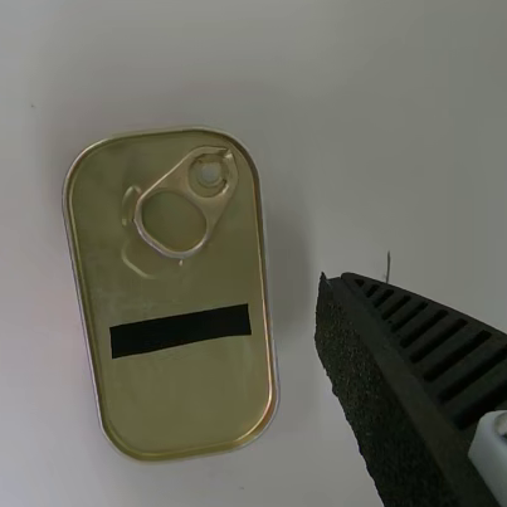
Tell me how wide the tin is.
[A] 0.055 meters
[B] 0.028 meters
A
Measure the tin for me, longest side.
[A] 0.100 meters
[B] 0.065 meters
A
